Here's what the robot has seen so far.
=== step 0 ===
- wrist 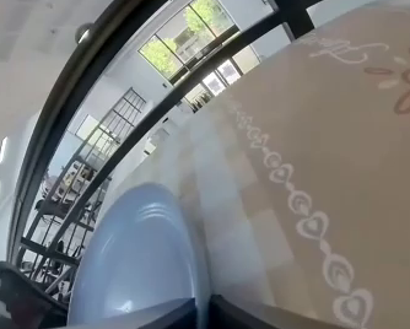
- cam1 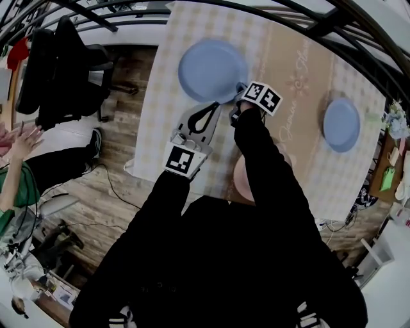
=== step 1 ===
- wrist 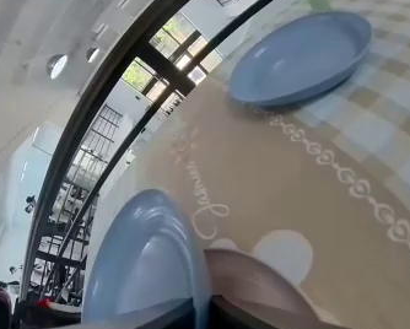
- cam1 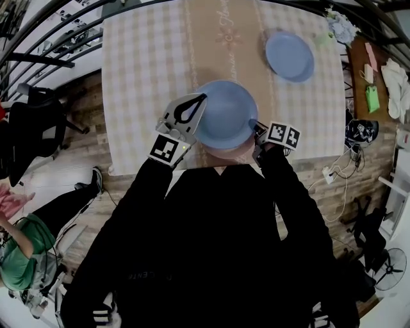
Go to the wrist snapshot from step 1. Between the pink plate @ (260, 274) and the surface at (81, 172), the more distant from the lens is the surface at (81, 172).
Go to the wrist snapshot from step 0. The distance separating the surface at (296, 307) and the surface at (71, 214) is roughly 0.829m.
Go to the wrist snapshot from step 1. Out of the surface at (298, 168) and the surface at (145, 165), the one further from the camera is the surface at (145, 165).
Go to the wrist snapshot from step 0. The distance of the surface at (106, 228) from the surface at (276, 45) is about 7.931m.
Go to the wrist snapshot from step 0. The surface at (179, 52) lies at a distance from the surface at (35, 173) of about 7.505m.
